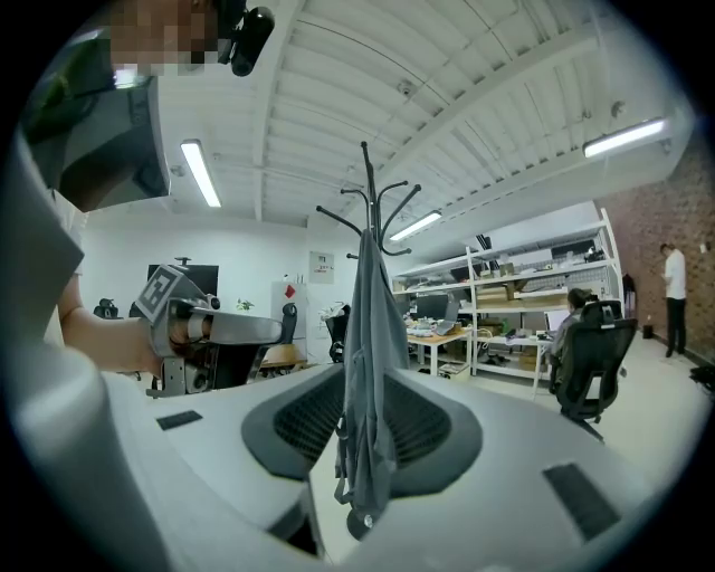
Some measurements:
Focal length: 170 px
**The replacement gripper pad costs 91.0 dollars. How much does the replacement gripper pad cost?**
The replacement gripper pad costs 91.0 dollars.

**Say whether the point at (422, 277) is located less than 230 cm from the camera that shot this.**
nope

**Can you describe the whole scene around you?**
You are in a large white room with a ribbed ceiling, long bright lights and a brick wall on one side. Desks, office chairs and loaded white shelves fill the back of the room, where one person is sitting and another is standing. Close to you, someone is holding a device with a black-and-white square marker on it, and a stand with grey fabric hanging from it is in front of you.

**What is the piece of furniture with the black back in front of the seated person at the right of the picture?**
An office chair

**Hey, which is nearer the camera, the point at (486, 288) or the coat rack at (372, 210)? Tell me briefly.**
Going with the coat rack at (372, 210).

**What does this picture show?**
It shows a fisheye view of a bright workspace with a piece of grey clothing hanging on a dark stand in the middle, and people and furniture around the room.

